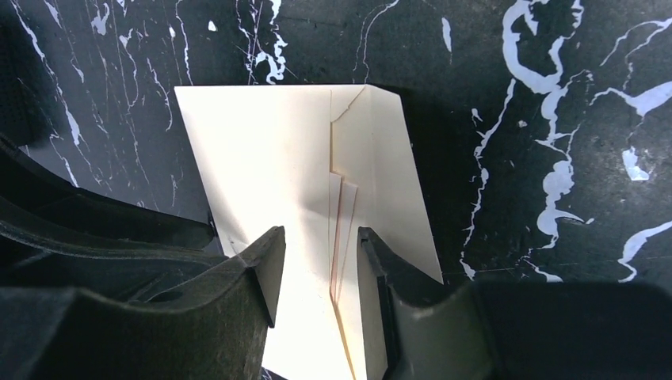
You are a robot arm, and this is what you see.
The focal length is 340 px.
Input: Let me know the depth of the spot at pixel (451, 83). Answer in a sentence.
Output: In camera coordinates, the spot at pixel (451, 83) has a depth of 11.6 centimetres.
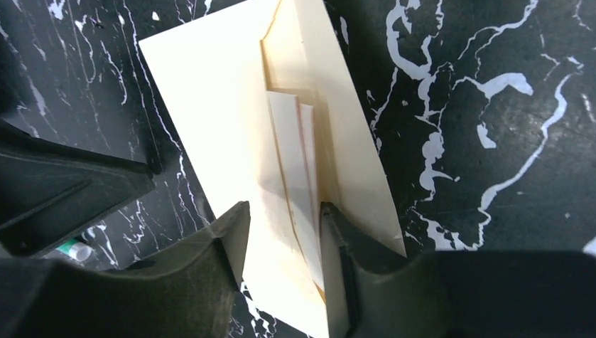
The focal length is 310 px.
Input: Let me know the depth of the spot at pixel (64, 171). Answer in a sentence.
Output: In camera coordinates, the spot at pixel (64, 171) has a depth of 17.7 centimetres.
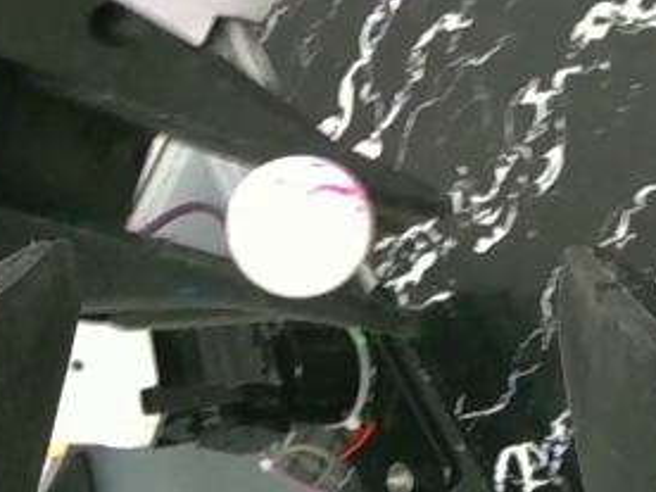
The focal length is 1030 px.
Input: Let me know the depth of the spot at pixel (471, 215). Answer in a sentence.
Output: In camera coordinates, the spot at pixel (471, 215) has a depth of 56.2 centimetres.
